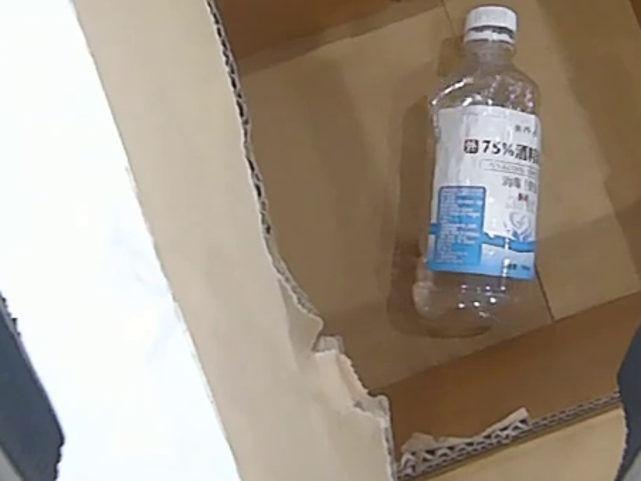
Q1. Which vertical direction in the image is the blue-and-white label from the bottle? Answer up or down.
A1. up

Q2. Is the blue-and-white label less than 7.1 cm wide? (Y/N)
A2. Y

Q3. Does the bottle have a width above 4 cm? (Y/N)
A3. Y

